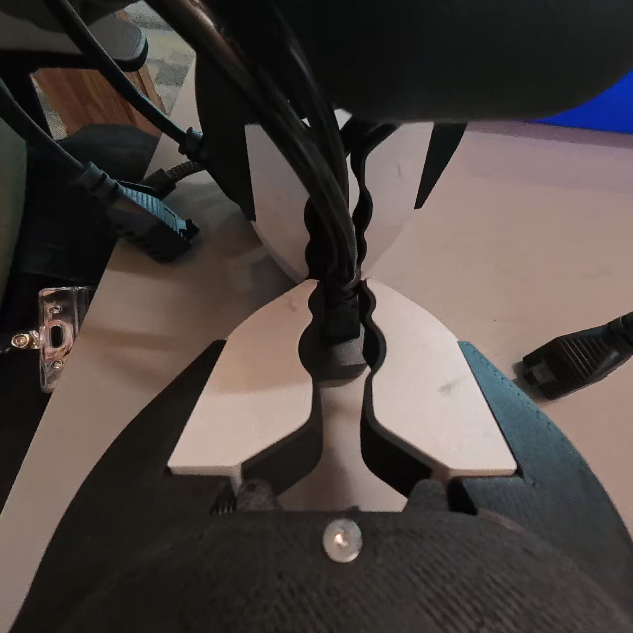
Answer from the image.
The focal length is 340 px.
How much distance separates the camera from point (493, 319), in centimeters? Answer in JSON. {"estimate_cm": 21.6}
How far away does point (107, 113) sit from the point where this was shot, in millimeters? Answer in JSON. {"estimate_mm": 828}
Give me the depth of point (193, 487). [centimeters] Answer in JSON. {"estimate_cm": 6.4}
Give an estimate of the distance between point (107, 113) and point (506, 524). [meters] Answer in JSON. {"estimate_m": 1.068}
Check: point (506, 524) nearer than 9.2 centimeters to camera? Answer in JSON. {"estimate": true}
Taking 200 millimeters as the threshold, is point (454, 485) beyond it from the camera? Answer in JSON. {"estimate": false}
